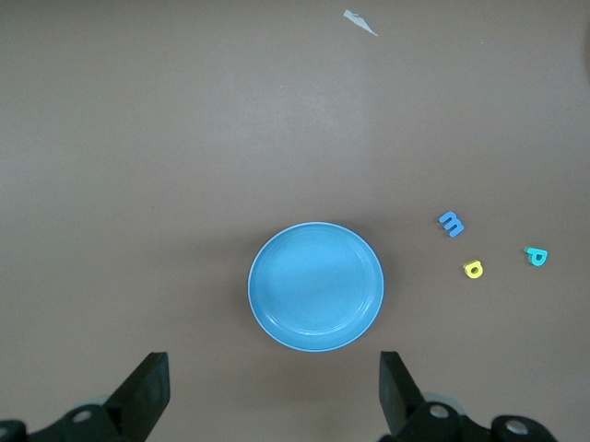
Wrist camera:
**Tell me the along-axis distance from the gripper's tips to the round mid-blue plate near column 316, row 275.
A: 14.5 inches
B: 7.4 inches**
A

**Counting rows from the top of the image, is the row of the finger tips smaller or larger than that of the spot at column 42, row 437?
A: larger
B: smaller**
B

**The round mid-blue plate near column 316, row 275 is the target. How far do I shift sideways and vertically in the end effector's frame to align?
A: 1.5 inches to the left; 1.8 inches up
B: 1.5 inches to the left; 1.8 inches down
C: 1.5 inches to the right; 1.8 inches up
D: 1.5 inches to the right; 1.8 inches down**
D

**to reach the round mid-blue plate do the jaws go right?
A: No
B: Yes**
B

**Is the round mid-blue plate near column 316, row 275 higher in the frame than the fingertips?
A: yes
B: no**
A

